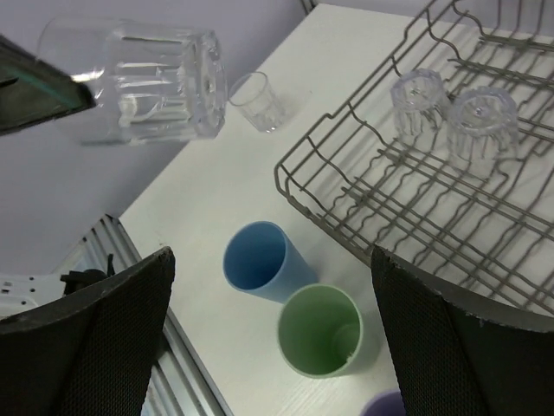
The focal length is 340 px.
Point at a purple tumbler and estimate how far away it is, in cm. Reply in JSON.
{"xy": [387, 403], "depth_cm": 28.2}
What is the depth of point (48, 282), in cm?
47.7
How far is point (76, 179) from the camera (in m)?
0.731
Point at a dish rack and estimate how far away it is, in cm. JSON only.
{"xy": [478, 233], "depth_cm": 41.0}
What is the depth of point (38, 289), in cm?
46.4
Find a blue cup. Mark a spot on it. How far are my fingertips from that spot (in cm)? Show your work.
Where the fingertips would meet: pixel (270, 256), depth: about 14.9 cm
Blue cup: pixel (264, 266), depth: about 46.3 cm
Forward = object depth - fingertip depth = 46.3 - 14.9 = 31.4 cm
Right of the fingertips: about -1.3 cm
Down from the fingertips: about 5.8 cm
Straight-line distance = sqrt(forward^2 + right^2 + down^2) = sqrt(31.4^2 + (-1.3)^2 + 5.8^2) = 32.0 cm
